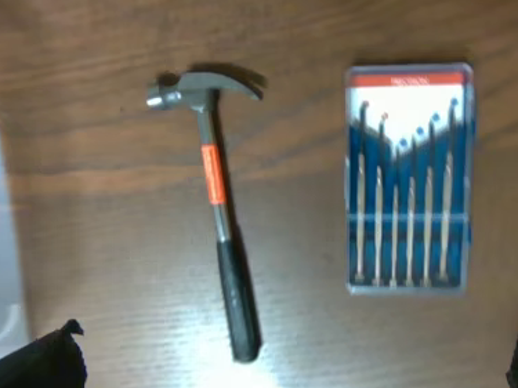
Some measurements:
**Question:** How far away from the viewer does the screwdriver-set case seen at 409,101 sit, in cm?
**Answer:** 26.0 cm.

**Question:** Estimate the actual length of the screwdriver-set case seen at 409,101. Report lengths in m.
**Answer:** 0.133 m.

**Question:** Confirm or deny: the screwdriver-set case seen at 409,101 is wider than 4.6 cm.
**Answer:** yes

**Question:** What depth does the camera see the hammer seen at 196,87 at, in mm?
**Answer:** I'd estimate 260 mm.

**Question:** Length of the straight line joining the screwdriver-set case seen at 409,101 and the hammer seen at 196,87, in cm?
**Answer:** Estimated: 12.4 cm.

